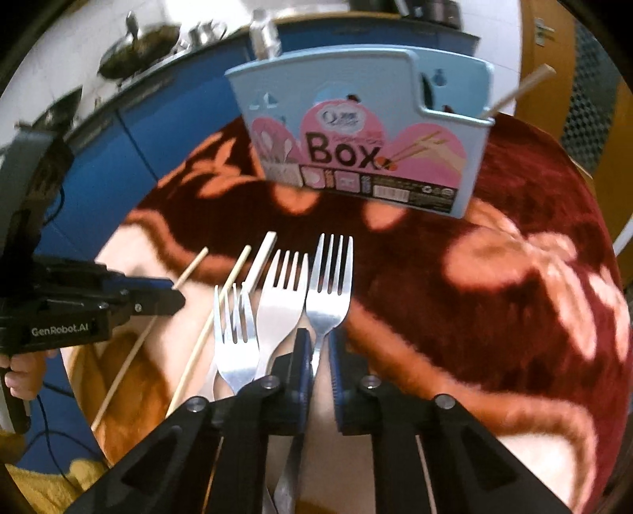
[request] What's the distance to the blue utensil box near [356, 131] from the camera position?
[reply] 13.2 cm.
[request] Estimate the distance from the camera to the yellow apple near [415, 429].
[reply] I can't spot any yellow apple.
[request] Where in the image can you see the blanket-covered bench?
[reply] [495, 316]
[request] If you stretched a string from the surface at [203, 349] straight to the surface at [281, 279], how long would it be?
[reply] 6.5 cm.
